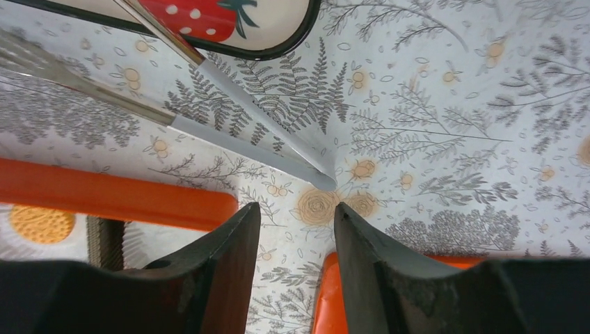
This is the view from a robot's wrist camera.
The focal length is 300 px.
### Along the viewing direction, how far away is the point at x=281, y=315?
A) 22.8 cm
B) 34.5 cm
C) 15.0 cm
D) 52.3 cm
B)

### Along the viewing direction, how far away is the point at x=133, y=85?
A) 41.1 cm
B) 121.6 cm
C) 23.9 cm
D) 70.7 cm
C)

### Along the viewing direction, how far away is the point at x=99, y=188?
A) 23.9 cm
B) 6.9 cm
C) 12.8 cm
A)

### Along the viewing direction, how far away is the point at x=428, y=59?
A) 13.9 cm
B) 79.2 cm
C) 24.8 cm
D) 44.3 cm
C)

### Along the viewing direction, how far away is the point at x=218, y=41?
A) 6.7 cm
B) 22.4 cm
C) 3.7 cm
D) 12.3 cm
B)

